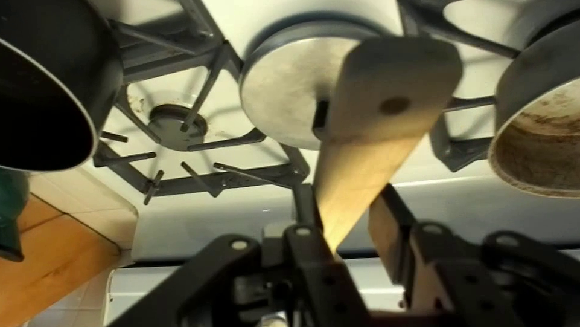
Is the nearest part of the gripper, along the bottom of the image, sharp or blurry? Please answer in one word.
Blurry
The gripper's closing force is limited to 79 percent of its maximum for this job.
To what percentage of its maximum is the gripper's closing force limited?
79 percent
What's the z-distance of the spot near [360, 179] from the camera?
Close to 14.4cm.
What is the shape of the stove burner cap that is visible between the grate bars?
Round, like a disc
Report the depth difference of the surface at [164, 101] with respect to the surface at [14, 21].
The gap is 22.5cm.
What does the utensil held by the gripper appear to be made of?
The utensil appears to be made of wood.
